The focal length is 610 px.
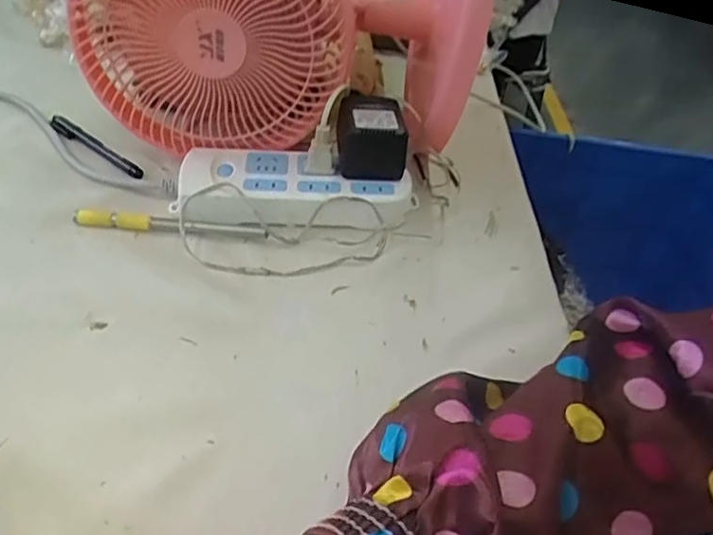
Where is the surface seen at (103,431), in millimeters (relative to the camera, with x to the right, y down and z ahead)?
(-137, 89, 323)

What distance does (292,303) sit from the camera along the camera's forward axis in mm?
417

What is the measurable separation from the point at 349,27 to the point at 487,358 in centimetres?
27.8

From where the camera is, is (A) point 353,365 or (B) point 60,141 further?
(B) point 60,141

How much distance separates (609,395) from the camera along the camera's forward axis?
28.2cm

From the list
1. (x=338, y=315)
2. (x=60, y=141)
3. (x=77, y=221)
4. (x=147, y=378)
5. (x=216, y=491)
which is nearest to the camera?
(x=216, y=491)

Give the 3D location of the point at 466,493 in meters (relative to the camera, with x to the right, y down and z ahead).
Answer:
(0.039, 0.080, 0.218)

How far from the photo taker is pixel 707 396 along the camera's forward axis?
0.273 metres

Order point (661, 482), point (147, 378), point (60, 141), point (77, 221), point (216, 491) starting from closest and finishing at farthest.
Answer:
1. point (661, 482)
2. point (216, 491)
3. point (147, 378)
4. point (77, 221)
5. point (60, 141)

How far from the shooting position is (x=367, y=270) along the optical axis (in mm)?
450

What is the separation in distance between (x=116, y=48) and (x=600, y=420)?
0.464m

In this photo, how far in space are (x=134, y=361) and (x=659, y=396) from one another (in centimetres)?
28.2

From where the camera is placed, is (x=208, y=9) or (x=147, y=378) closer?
(x=147, y=378)

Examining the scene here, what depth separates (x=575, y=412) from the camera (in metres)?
0.264

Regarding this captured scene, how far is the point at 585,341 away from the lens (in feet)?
1.022

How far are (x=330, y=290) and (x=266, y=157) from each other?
0.478 ft

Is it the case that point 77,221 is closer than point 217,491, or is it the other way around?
point 217,491

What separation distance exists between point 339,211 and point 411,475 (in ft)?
0.906

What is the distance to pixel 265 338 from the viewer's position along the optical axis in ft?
1.273

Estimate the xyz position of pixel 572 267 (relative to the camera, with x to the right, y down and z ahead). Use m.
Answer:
(0.464, 0.001, 1.357)

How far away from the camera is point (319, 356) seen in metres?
0.384

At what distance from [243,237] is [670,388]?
0.987 feet

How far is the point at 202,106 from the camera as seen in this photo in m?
0.513
